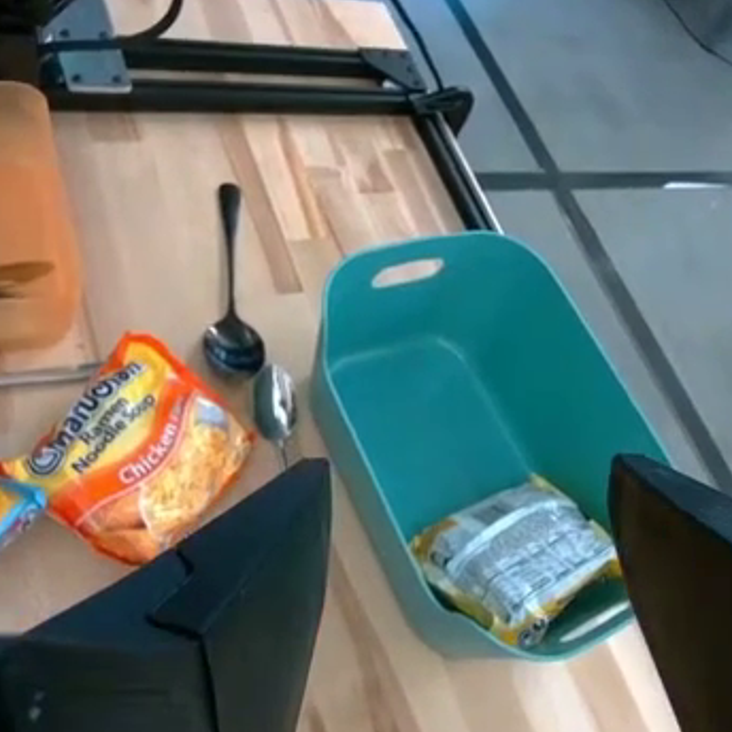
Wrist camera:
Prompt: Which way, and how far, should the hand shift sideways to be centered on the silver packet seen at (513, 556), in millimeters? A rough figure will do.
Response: 48 millimeters right

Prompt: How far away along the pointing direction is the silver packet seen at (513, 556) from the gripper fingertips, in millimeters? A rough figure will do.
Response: 275 millimeters

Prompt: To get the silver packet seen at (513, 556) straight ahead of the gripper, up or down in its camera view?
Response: down

